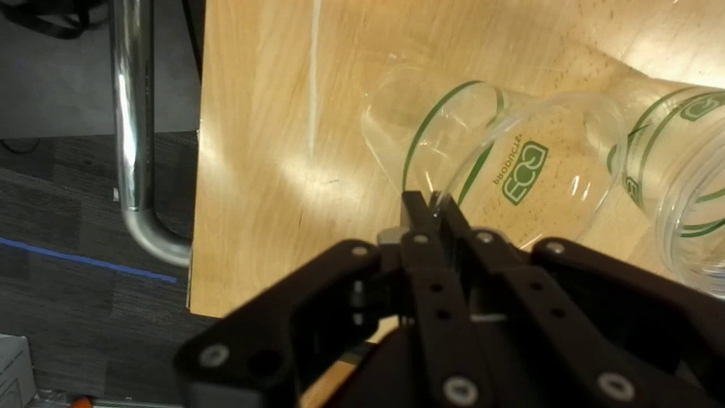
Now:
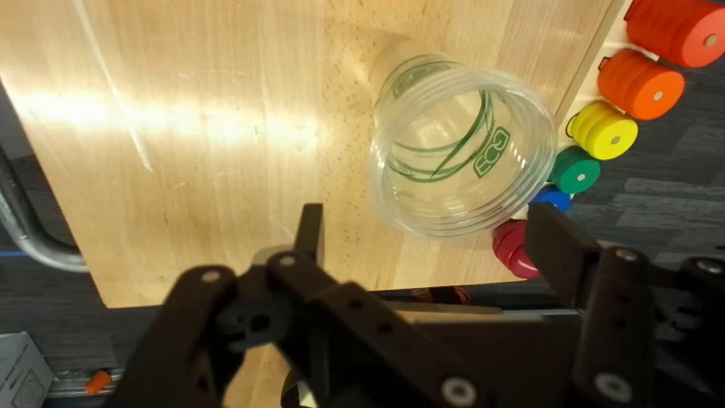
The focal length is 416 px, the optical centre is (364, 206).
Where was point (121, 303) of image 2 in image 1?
[207, 310]
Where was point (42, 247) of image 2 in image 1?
[145, 226]
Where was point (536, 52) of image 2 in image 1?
out of view
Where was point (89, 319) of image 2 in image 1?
[92, 338]
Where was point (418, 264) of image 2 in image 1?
hidden
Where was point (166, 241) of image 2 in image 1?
[289, 245]
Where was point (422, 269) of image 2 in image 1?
hidden
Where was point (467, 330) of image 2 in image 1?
on the gripper
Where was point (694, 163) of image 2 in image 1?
out of view
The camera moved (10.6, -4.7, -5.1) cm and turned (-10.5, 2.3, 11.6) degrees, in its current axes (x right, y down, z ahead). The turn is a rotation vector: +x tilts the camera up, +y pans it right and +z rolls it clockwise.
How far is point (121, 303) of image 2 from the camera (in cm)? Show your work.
In image 1: (207, 310)
Lens distortion: small
Corrected for the turn = (207, 310) rotated by (10.5, -2.3, -11.6) degrees = (210, 263)
Parallax in x = 210 - 121 = 89 px
Pixels from centre = 210 - 364 = -154 px
Depth = (focal length × move right - pixels from centre × move ahead) / parallax = (416 × 10.6 - (-154) × (-5.1)) / 89 = (4409.6 - 785.4) / 89 = 3624.2 / 89 = 40.7 cm
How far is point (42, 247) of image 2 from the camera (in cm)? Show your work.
In image 1: (145, 226)
Lens distortion: small
Corrected for the turn = (145, 226) rotated by (10.5, -2.3, -11.6) degrees = (125, 196)
Parallax in x = 125 - 42 = 83 px
Pixels from centre = 125 - 364 = -239 px
Depth = (focal length × move right - pixels from centre × move ahead) / parallax = (416 × 10.6 - (-239) × (-5.1)) / 83 = (4409.6 - 1218.9) / 83 = 3190.7 / 83 = 38.4 cm
